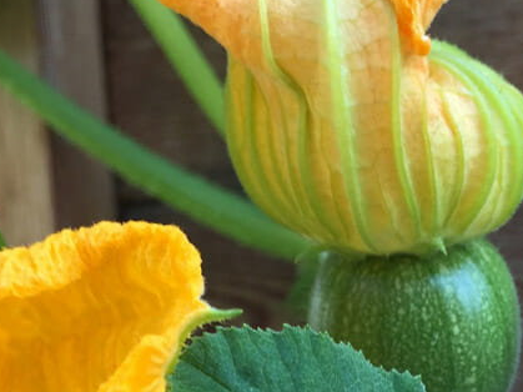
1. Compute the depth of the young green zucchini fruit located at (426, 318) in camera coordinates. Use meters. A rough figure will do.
0.33 m
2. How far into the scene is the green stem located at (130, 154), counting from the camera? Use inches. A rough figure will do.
16 in
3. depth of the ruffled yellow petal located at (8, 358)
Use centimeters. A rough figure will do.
28 cm
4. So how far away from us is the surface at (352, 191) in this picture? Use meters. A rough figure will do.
0.30 m
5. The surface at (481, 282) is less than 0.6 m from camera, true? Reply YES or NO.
YES
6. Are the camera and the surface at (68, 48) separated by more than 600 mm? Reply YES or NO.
NO
